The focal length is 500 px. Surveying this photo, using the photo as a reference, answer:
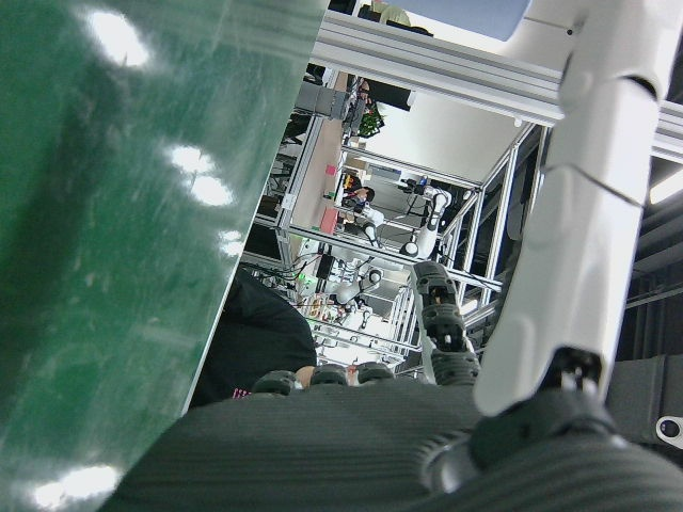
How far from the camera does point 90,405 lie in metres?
0.156

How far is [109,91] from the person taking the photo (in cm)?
12.0

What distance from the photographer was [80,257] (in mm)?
127

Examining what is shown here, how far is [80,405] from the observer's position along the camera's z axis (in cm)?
15.0

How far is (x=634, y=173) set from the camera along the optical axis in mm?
94

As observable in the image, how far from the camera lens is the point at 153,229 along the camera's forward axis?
164mm

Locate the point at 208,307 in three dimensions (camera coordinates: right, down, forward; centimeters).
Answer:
(-7.1, 2.6, 26.4)

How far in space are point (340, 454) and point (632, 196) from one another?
0.075 metres

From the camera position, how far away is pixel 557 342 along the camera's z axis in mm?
93

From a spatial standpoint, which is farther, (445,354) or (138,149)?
(445,354)

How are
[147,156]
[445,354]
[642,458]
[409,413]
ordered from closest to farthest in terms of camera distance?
[642,458], [409,413], [147,156], [445,354]

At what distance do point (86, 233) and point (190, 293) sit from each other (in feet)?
0.331

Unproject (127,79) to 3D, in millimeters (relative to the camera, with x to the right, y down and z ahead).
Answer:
(-54, -46, 125)

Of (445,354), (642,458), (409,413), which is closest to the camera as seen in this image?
(642,458)

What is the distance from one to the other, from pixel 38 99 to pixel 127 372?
0.107m

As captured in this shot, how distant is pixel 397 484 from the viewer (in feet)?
0.312

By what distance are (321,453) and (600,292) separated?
0.205 feet

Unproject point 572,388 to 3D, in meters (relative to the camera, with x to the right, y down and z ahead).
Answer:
(0.043, 0.024, 0.093)

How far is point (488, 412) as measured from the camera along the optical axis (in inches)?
3.90

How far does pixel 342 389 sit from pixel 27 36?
105 mm

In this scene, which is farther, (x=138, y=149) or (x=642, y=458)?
(x=138, y=149)

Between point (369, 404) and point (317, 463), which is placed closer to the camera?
point (317, 463)
